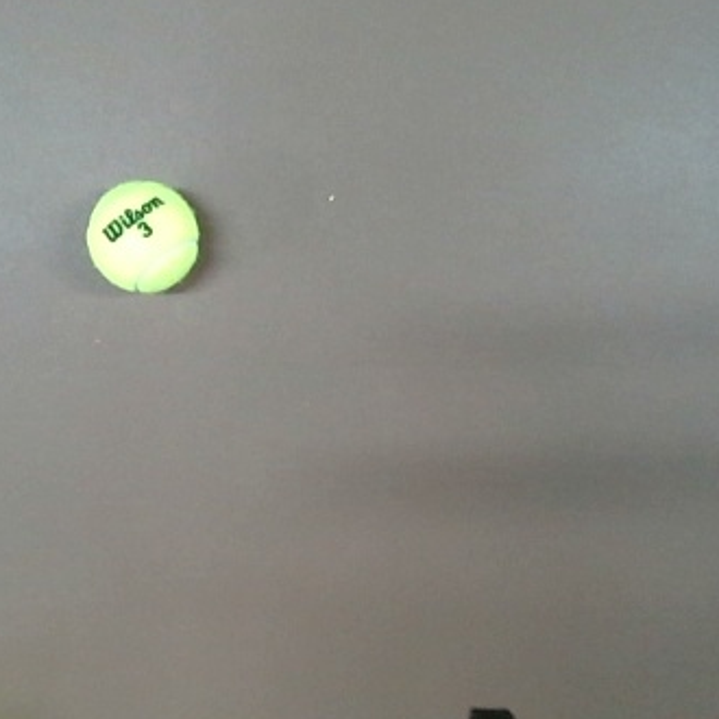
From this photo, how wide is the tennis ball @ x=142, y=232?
About 6.7 centimeters across.

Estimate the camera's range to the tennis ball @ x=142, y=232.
About 49.9 centimeters from the camera.

